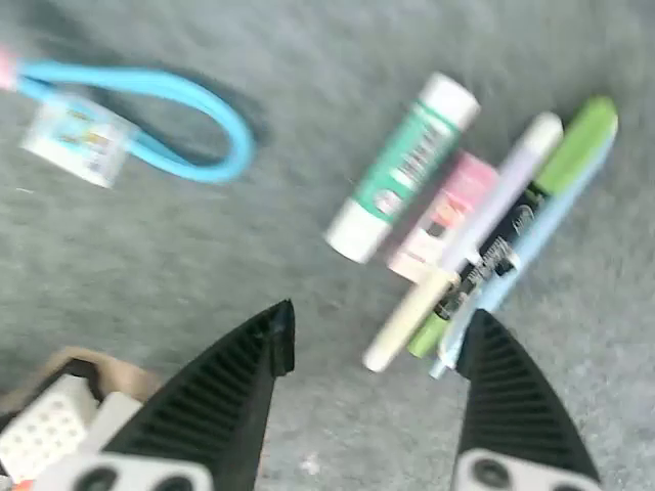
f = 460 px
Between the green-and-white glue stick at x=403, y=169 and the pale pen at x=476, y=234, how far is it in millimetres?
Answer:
45 millimetres
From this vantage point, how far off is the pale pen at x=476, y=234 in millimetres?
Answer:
203 millimetres
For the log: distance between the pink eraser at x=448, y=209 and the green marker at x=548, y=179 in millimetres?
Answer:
45 millimetres
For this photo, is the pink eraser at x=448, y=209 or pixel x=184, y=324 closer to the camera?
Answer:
The pink eraser at x=448, y=209
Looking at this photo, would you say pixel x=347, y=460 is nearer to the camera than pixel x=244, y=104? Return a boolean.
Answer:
False
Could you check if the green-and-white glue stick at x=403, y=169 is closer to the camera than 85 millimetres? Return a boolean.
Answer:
False
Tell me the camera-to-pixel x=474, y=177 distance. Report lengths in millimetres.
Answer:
193 millimetres
